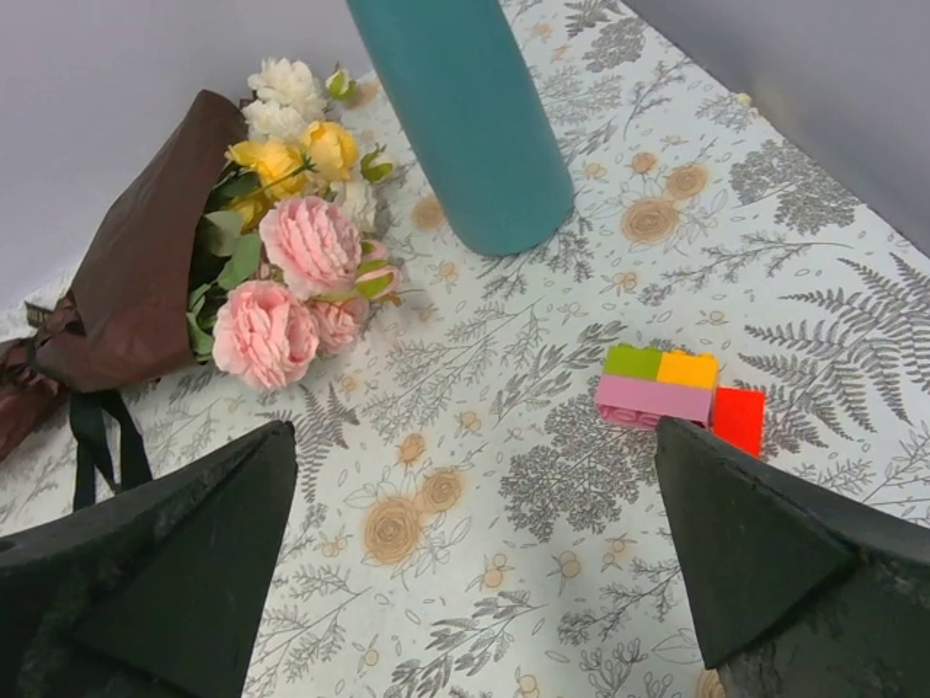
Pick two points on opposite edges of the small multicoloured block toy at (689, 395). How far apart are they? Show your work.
Real size ≈ 9.0 cm
Edge pixels: (601, 375), (763, 412)
Size in pixels = √((763 − 601)² + (412 − 375)²) = 166 px
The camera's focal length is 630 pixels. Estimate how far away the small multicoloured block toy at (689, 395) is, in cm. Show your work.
Depth = focal length × real size / size in pixels = 630 × 9.0 / 166 = 34.2 cm
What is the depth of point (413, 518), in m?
0.412
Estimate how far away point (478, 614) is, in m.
0.369
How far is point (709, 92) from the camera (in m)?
0.486
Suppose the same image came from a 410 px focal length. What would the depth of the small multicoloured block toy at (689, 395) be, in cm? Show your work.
Depth = focal length × real size / size in pixels = 410 × 9.0 / 166 = 22.2 cm
